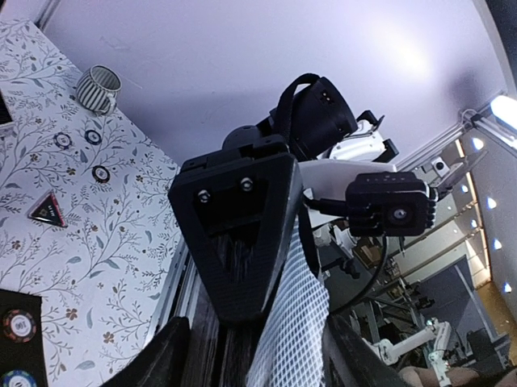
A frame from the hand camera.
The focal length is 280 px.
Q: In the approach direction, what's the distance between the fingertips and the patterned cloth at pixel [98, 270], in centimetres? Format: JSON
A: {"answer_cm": 21.4}
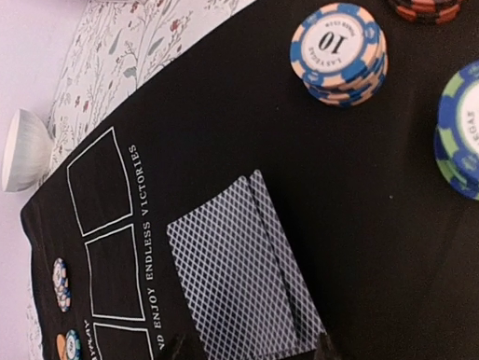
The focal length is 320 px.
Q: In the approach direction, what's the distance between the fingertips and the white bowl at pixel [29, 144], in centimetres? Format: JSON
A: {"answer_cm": 27.2}
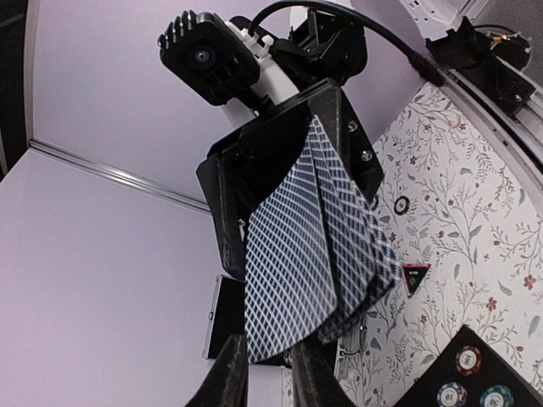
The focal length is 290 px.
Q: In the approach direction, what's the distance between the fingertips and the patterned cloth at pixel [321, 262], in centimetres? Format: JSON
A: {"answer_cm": 1.6}
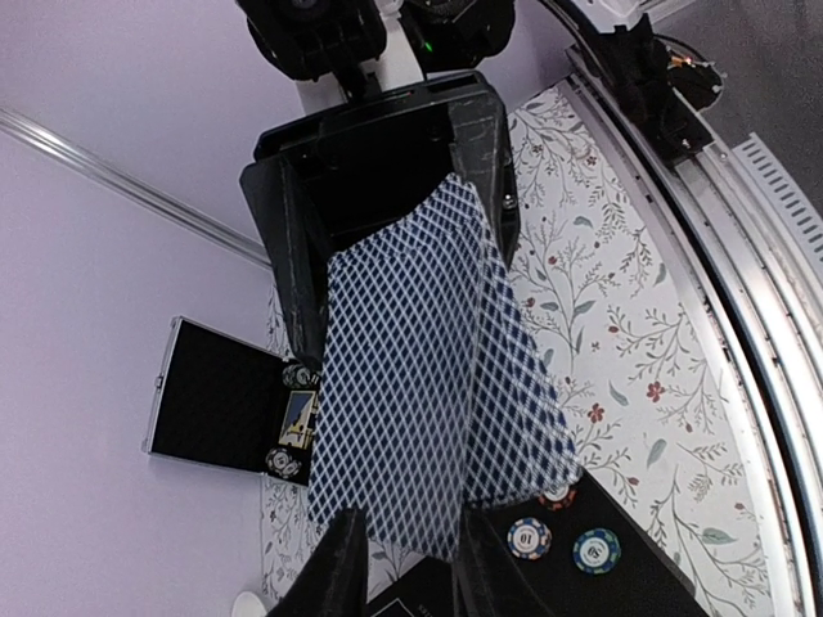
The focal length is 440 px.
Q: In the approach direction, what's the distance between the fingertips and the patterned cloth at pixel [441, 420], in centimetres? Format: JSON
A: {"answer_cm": 2.1}
